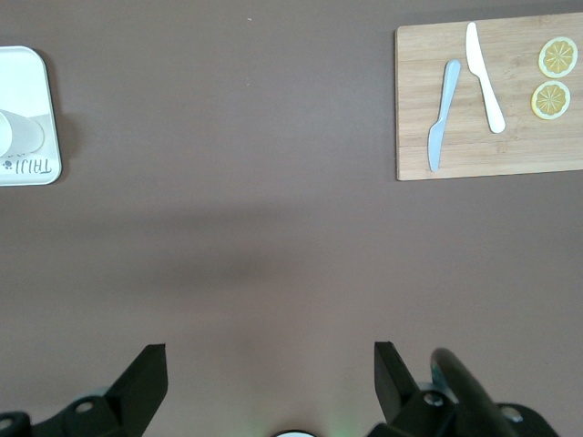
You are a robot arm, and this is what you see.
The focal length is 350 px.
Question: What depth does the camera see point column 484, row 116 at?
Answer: ~56.5cm.

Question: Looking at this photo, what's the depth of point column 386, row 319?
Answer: ~63.9cm.

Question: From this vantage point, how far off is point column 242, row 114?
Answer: ~58.2cm.

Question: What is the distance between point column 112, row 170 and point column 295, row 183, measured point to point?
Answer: ~31.6cm.

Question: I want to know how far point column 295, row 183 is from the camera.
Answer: ~60.0cm.

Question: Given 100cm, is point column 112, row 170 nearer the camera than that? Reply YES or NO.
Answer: YES.

